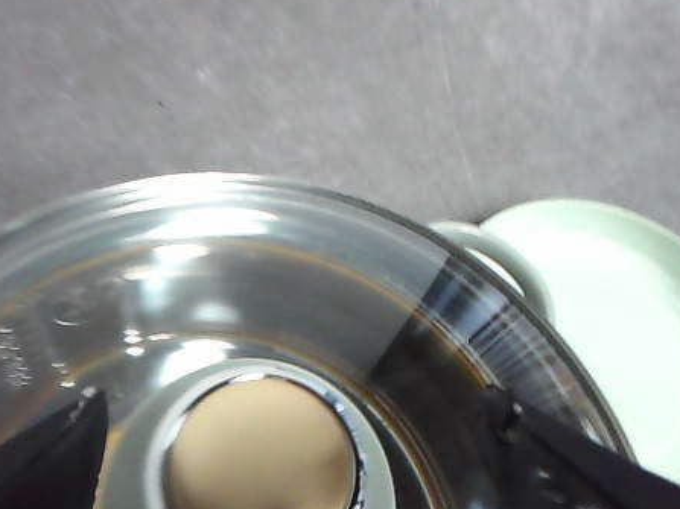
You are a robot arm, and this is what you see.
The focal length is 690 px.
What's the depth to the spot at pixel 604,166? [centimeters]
It's about 50.4 centimeters away.
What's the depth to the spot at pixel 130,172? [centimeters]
About 41.1 centimeters from the camera.
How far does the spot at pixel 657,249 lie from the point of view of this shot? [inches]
17.9 inches, roughly.
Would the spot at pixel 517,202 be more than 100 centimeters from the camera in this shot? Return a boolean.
false
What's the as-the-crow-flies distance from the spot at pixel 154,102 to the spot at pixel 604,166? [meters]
I'd say 0.314 meters.
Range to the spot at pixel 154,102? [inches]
It's roughly 17.5 inches from the lens.
